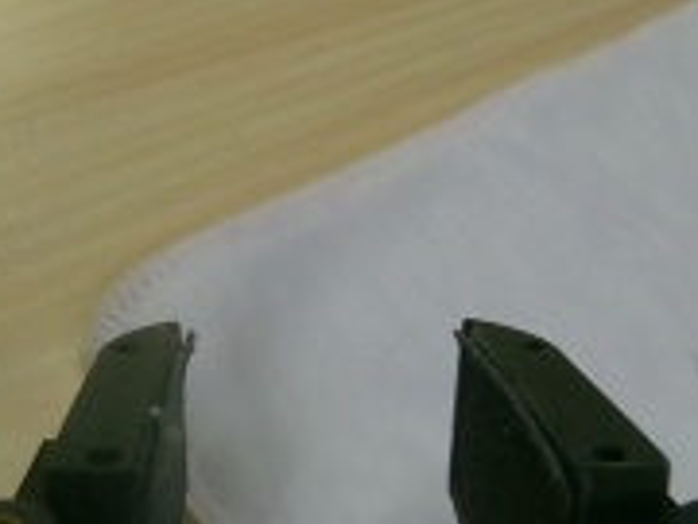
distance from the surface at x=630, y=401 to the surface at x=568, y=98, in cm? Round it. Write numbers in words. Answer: ten centimetres
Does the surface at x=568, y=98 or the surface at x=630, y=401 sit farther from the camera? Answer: the surface at x=568, y=98
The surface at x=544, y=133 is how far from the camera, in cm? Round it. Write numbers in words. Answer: twenty-four centimetres
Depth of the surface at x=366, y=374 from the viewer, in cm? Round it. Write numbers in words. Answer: seventeen centimetres
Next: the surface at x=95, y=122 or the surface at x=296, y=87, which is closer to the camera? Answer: the surface at x=95, y=122
